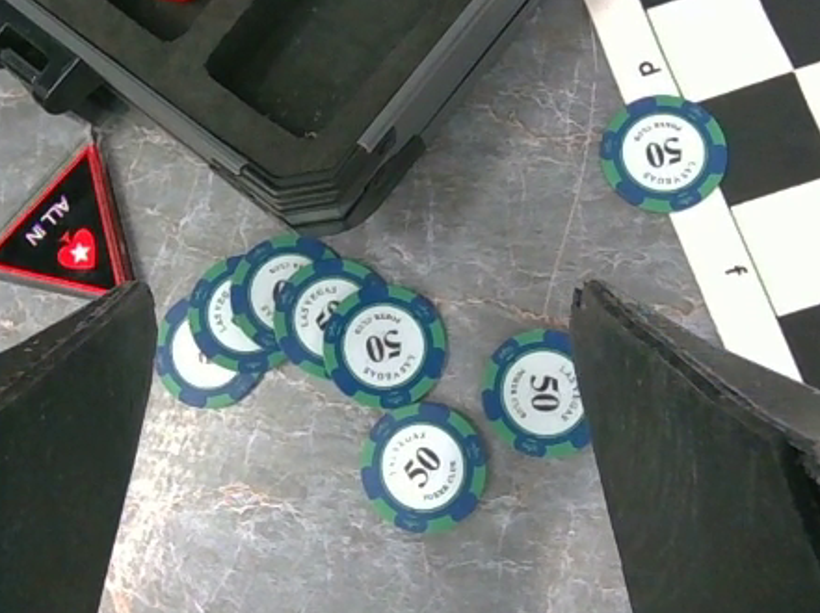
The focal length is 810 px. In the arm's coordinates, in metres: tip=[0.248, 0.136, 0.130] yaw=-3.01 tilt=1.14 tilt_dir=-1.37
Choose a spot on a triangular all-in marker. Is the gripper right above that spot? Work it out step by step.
Triangular all-in marker: at (58, 249)
Where the gripper would land: (417, 344)
Gap right in the picture ≈ -0.127 m
Gap up in the picture ≈ 0.035 m
Picture right, in the arm's axes = (cos(yaw), sin(yaw)) = (cos(-3.01), sin(-3.01)) = (-0.991, -0.131)
Picture up, in the arm's axes = (-sin(yaw), cos(yaw)) = (0.131, -0.991)
Move = gap right * picture right + gap up * picture up = -0.127 * (-0.991, -0.131) + 0.035 * (0.131, -0.991) = (0.130, -0.018) m
Goal = tip + move = (0.248, 0.136) + (0.130, -0.018) = (0.378, 0.118) m
Distance to move = sqrt(0.130^2 + (-0.018)^2) = 0.131 m
Lined up (within 0.02 m)? 0.131 >= 0.02, so no
